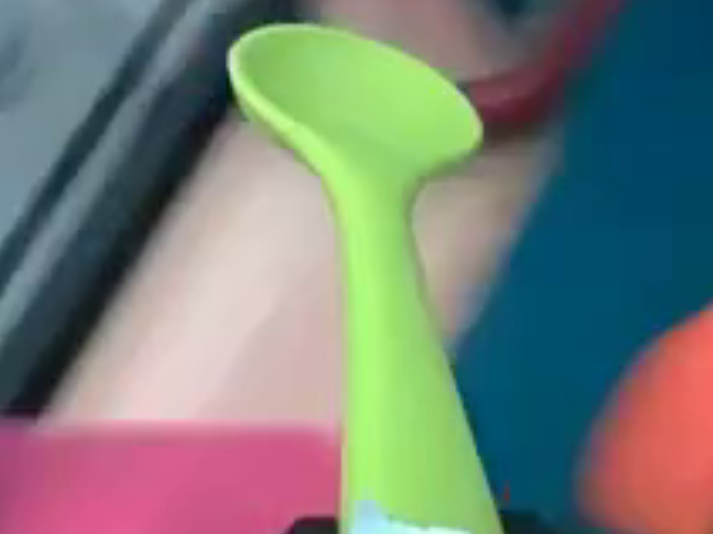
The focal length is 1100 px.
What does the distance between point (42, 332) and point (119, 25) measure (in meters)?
1.730

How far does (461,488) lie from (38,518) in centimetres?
27.3

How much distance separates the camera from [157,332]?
36.7 centimetres

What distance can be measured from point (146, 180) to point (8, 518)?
4.95 inches

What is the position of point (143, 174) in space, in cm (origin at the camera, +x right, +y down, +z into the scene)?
(-7.6, -3.2, 38.8)

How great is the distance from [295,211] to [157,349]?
0.066 m

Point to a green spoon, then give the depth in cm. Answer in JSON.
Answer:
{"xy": [376, 322], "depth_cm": 11.5}

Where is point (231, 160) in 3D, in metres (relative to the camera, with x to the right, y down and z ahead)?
(-0.045, -0.037, 0.395)

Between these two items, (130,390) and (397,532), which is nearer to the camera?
(397,532)

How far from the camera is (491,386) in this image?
0.821ft

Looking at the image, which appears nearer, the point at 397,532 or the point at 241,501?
the point at 397,532

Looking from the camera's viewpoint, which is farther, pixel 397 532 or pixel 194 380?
pixel 194 380

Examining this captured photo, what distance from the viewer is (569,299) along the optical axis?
27.0cm

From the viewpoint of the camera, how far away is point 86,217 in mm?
386

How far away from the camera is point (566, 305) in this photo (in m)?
0.270

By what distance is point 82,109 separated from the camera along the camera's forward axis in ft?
6.316

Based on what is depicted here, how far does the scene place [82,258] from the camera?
0.377 meters

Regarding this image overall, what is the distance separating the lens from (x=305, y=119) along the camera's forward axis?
0.547 ft
